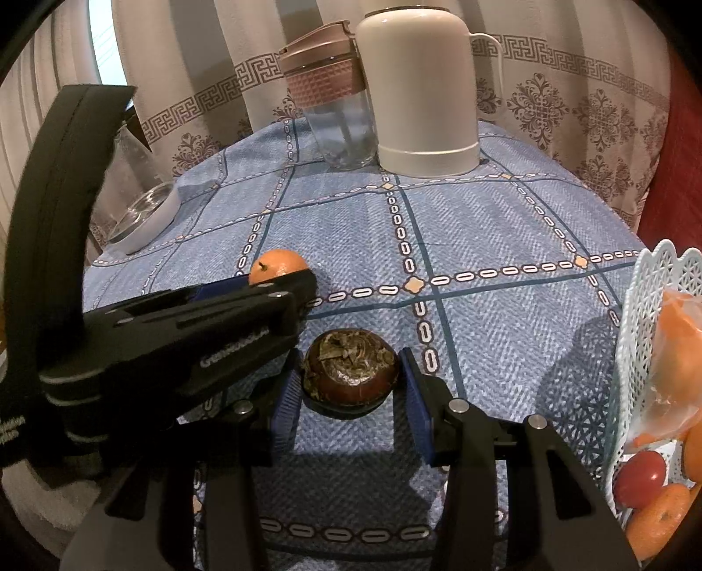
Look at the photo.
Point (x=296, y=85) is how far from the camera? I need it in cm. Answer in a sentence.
The depth of point (x=296, y=85) is 22.5 cm.
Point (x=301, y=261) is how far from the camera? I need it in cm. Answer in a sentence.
The depth of point (x=301, y=261) is 16.3 cm.
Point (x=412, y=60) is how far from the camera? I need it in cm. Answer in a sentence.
The depth of point (x=412, y=60) is 17.4 cm.
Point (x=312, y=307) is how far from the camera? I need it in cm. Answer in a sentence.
The depth of point (x=312, y=307) is 16.6 cm.
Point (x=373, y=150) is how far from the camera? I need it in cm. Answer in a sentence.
The depth of point (x=373, y=150) is 30.2 cm.
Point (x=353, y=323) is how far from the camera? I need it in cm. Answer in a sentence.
The depth of point (x=353, y=323) is 15.1 cm.
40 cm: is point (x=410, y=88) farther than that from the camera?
nope
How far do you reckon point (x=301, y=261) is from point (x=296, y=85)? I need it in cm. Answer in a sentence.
The segment joining point (x=301, y=261) and point (x=296, y=85) has a length of 21.1 cm.
